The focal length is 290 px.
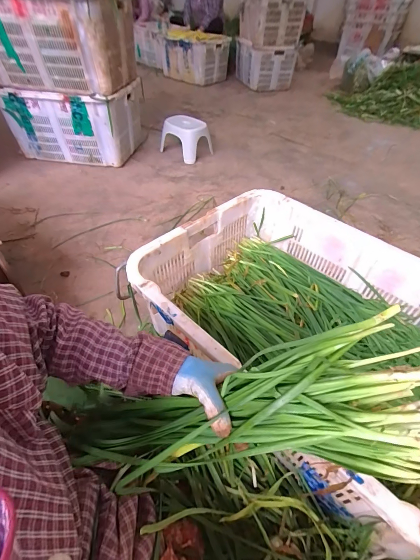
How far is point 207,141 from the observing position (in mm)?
1731

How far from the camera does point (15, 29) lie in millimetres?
1045

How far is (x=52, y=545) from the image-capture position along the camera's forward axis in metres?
0.219

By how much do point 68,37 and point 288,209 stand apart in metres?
1.066

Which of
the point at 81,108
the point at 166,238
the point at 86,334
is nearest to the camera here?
the point at 86,334

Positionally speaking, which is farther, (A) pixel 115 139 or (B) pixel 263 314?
(A) pixel 115 139

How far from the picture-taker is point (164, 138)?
172.1cm

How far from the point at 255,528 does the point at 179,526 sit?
0.126 m

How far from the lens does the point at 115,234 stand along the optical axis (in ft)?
3.923

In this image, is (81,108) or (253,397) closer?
(253,397)

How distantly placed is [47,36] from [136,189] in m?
0.628

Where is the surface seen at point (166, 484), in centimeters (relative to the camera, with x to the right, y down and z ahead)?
(-6.6, 30.5, 42.8)

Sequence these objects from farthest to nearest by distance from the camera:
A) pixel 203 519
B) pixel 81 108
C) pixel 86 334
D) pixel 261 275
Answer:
pixel 81 108 > pixel 261 275 > pixel 203 519 > pixel 86 334

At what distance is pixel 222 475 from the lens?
49.4 centimetres

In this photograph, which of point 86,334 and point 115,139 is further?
point 115,139

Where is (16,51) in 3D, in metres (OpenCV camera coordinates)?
(-0.759, -0.899, 1.124)

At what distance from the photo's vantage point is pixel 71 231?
3.919ft

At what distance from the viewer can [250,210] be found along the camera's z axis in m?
0.800

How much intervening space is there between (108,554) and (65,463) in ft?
0.314

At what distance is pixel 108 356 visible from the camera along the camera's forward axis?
14.24 inches

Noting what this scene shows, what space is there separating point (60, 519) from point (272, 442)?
19.6 cm

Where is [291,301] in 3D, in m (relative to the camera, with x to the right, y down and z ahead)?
(0.177, 0.046, 0.621)

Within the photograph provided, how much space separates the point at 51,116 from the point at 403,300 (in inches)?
61.50
